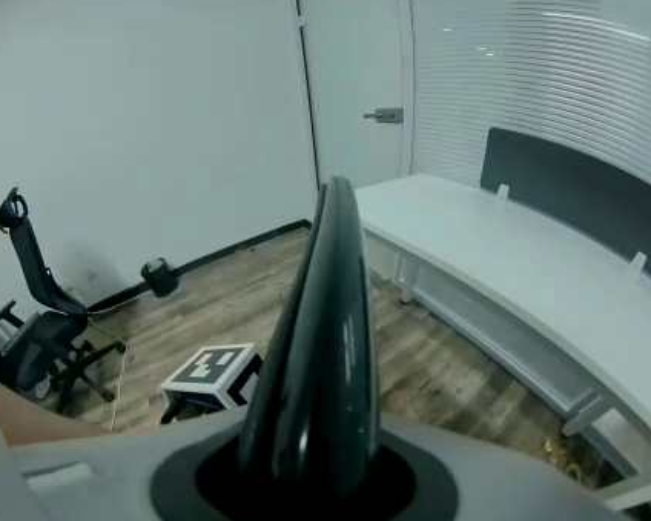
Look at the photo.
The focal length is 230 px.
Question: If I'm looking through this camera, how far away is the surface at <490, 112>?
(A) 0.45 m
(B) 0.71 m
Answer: (B)

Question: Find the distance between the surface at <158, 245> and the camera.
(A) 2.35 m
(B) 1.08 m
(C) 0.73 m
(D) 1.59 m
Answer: (D)

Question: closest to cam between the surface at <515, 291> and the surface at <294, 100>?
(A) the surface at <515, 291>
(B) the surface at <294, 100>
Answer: (A)

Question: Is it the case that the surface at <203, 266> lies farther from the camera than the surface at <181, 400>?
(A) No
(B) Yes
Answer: (B)

